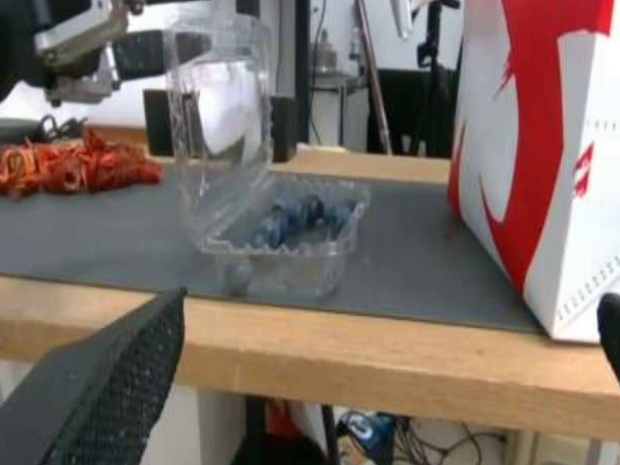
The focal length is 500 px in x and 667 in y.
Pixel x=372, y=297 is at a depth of 34.2 centimeters.
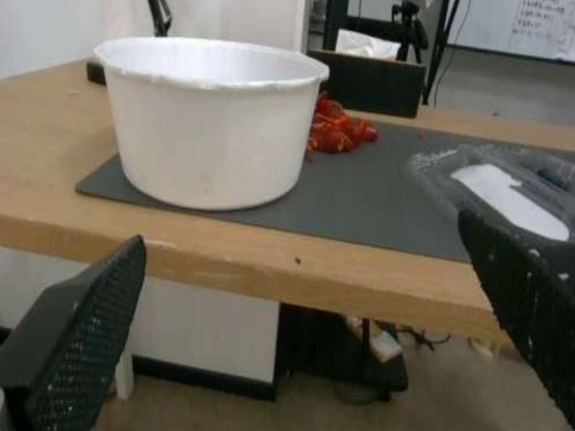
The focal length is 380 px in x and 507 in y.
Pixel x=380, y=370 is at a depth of 127.5 centimeters.
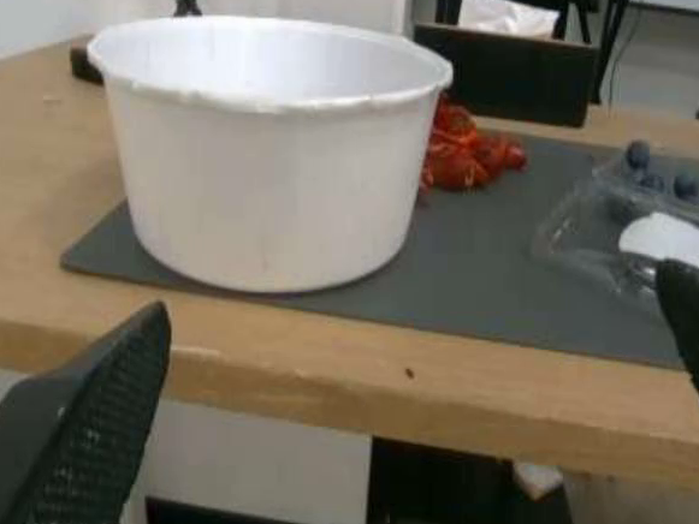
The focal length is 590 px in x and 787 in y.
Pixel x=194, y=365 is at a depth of 29.2 centimeters.
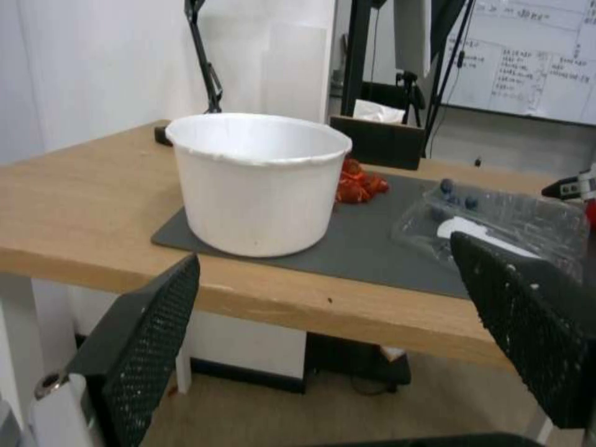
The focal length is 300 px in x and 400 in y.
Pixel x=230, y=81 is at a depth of 87.9 centimeters.
